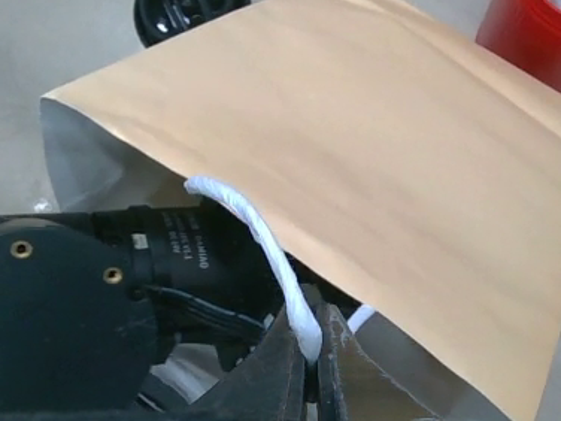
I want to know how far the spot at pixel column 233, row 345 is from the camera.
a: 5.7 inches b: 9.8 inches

b: 9.8 inches

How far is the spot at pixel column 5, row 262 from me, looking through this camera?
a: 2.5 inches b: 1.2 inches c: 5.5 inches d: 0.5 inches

c: 5.5 inches

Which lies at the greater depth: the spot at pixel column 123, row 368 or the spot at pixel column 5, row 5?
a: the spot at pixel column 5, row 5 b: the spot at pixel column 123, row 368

a: the spot at pixel column 5, row 5

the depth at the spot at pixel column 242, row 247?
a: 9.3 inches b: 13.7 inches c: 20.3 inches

a: 9.3 inches

